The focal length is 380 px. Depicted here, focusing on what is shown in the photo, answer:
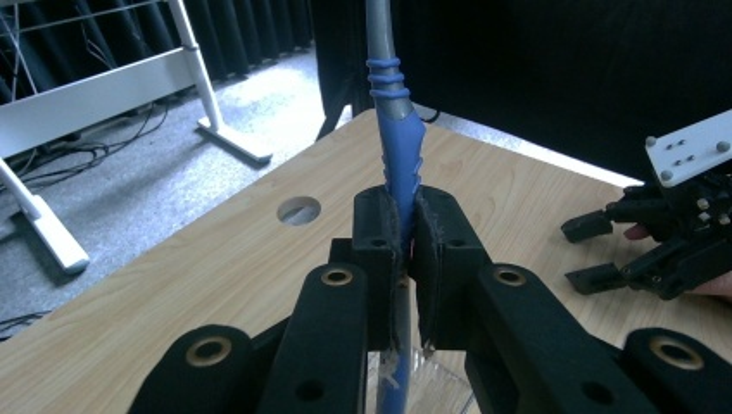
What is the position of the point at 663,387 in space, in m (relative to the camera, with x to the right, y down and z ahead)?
(0.041, 0.025, 0.052)

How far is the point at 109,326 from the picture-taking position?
0.32 meters

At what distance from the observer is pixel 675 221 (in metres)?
0.29

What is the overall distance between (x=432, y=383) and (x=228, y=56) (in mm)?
2292

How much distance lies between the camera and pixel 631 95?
0.91 metres

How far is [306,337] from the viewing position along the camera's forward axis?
5.8 centimetres

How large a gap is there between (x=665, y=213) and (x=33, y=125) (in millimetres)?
1739

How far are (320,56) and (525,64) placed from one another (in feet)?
2.48

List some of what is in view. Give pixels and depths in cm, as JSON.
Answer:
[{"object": "blue handle", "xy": [399, 159], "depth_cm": 9.8}]

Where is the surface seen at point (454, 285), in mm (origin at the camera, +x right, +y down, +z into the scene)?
(19, 17, 80)

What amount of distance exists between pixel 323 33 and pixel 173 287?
1.21m

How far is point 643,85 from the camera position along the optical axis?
34.93 inches

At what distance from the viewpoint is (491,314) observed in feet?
0.22

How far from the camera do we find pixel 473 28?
0.99m

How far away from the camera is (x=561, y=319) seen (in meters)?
0.06

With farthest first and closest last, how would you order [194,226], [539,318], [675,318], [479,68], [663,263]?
[479,68] > [194,226] > [675,318] > [663,263] > [539,318]

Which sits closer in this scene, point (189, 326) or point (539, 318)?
point (539, 318)

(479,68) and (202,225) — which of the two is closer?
(202,225)
